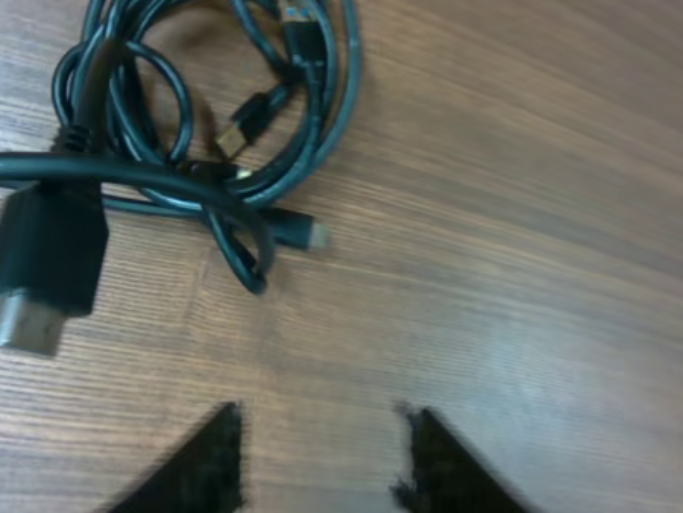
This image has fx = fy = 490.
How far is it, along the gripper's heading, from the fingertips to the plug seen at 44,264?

0.013 m

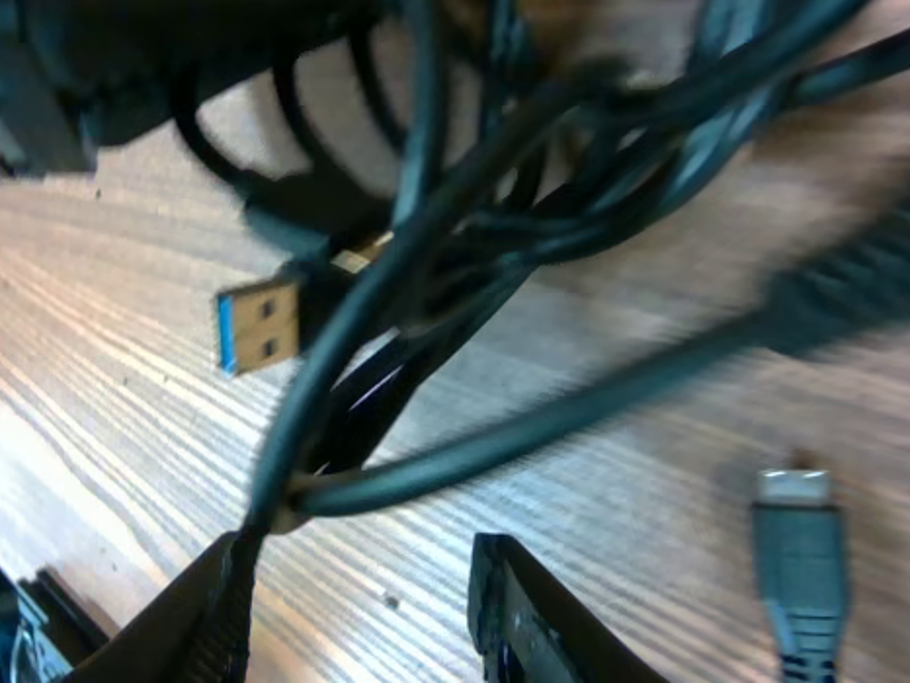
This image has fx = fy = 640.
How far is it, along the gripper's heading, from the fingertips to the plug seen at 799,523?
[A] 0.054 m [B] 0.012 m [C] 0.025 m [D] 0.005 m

[C] 0.025 m

